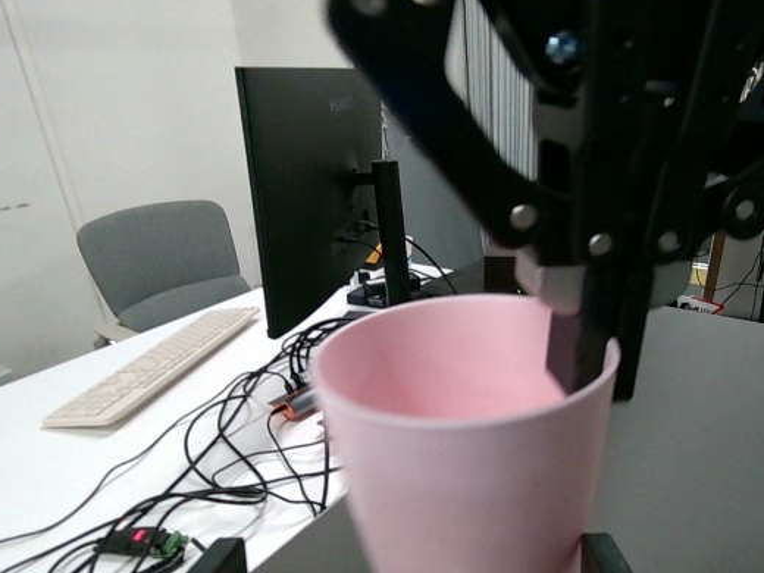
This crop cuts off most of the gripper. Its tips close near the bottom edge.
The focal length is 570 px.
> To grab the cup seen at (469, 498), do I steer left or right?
right
